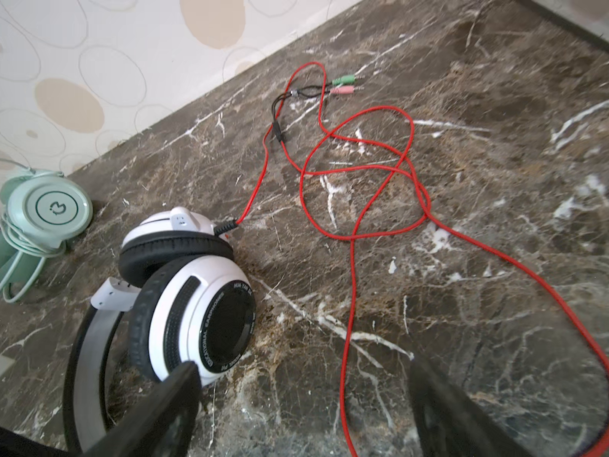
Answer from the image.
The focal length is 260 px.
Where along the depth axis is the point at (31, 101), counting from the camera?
483 millimeters

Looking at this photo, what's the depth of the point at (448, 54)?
313 millimeters

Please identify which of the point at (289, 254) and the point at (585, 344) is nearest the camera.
the point at (585, 344)

